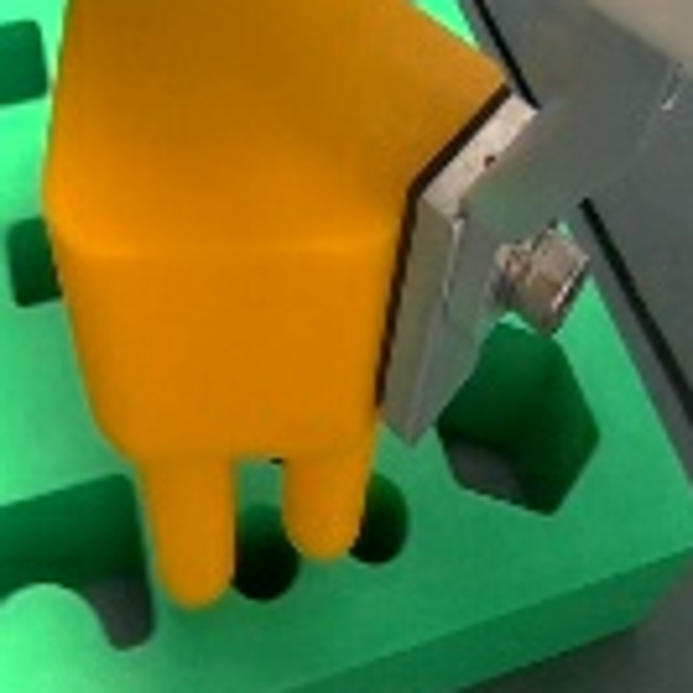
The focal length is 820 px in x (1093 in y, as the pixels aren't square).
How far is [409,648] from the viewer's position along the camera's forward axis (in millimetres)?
213

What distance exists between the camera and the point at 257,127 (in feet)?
0.415

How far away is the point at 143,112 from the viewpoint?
0.413ft

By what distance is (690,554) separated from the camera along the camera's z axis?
24.2 cm

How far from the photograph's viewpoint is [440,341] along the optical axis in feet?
0.433

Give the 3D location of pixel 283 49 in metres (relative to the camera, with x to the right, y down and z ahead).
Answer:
(-0.011, -0.037, 0.135)

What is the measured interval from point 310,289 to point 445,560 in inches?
4.59

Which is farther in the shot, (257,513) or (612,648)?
(612,648)

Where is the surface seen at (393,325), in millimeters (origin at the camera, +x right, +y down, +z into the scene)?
(7, -2, 136)

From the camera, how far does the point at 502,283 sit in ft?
0.412

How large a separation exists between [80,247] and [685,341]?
265 millimetres

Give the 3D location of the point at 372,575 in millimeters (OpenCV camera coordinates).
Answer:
(7, 46, 219)

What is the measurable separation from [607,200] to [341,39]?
0.241 m

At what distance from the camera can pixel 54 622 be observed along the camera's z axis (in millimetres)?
198

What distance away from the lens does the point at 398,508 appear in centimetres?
23.5

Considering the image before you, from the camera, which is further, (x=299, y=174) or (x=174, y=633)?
(x=174, y=633)

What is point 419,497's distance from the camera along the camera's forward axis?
231mm

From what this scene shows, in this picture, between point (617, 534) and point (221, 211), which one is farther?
point (617, 534)

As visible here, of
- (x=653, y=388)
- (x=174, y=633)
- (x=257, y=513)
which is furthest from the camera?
(x=653, y=388)

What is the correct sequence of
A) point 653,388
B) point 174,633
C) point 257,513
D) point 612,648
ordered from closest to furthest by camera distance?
point 174,633 → point 257,513 → point 612,648 → point 653,388

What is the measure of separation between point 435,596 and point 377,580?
0.015 meters

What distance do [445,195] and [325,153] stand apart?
0.019 m

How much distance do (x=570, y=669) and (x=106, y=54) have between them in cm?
21.1
